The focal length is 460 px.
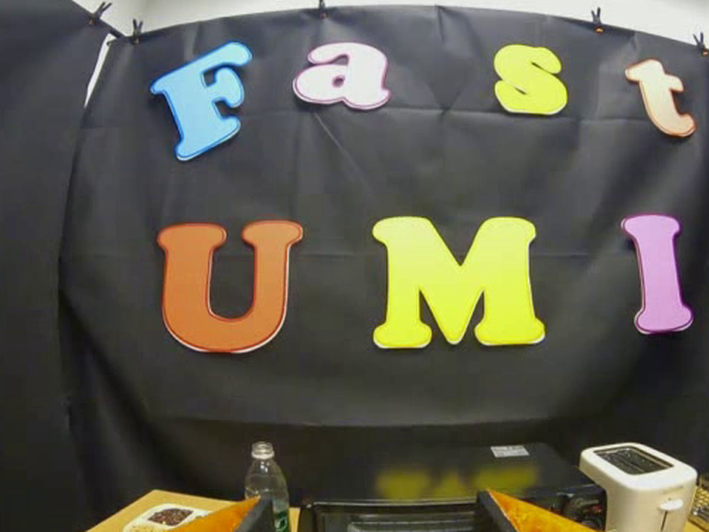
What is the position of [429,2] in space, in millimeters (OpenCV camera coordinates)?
(190, -839, 1045)

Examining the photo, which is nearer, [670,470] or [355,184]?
[670,470]

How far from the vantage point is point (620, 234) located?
79.7 cm

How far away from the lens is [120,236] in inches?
32.45

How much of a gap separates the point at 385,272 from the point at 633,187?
57.5 centimetres

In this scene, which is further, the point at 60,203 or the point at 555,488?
the point at 60,203

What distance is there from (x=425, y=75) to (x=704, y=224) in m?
0.721

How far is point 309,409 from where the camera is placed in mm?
767

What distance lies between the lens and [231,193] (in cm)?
87.9

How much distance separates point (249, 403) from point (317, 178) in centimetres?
50.8

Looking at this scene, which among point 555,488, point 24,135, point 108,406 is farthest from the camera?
point 108,406

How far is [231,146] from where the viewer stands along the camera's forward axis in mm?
904

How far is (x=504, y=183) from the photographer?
87.0cm

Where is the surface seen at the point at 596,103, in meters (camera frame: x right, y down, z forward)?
(0.558, -0.450, 0.896)

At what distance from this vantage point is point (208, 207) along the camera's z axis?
0.870 metres

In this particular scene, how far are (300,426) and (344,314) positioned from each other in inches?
9.63

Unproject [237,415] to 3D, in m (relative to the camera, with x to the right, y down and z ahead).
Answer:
(-0.221, 0.308, 0.773)

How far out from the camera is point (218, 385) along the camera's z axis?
787 mm

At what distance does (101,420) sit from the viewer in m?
0.783

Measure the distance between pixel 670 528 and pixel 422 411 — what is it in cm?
48.0

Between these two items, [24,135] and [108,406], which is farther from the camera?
[108,406]

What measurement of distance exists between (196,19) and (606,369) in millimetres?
1443

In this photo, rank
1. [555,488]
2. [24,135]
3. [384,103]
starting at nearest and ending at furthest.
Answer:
[555,488]
[24,135]
[384,103]
